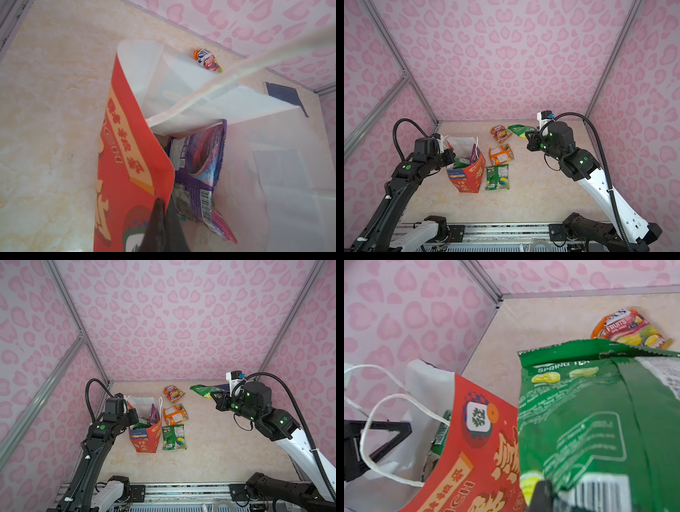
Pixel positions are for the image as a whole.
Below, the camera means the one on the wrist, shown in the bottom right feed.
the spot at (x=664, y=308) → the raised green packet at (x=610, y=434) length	0.56 m
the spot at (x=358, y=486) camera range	0.40 m
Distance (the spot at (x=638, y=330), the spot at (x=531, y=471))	0.51 m
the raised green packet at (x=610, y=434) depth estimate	0.09 m
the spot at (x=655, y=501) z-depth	0.08 m
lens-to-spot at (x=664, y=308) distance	0.54 m
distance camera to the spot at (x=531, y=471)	0.10 m
